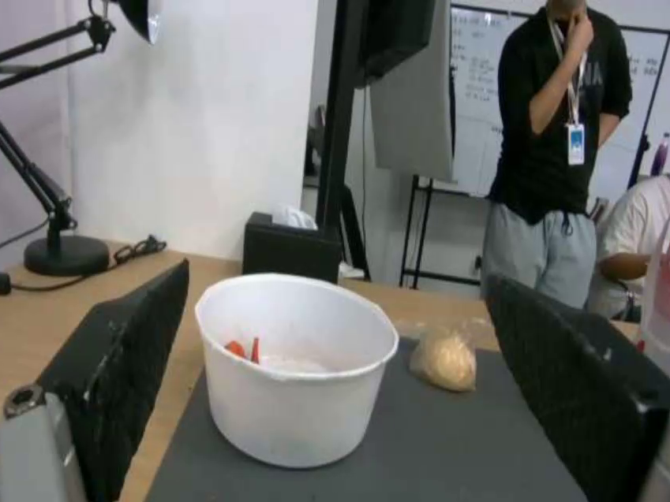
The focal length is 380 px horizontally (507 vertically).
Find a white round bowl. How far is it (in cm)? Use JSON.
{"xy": [294, 410], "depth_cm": 36.1}
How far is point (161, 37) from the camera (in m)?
0.825
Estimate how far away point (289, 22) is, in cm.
81.6
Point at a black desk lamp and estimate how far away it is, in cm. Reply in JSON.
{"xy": [58, 254], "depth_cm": 71.9}
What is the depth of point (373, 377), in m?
0.380
